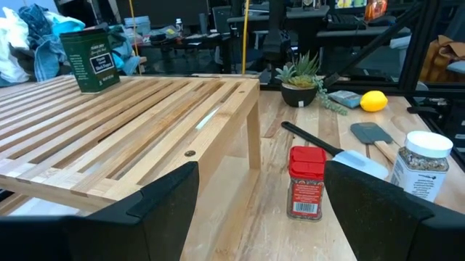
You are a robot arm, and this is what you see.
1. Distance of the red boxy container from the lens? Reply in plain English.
The red boxy container appears at a camera distance of 29.0 centimetres.
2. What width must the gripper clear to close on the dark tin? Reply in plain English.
The dark tin has a width of 5.7 centimetres.
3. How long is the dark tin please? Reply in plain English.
The overall length of the dark tin works out to 8.1 centimetres.
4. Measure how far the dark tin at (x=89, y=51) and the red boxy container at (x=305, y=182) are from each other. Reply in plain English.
The direct distance between the dark tin and the red boxy container works out to 33.3 centimetres.
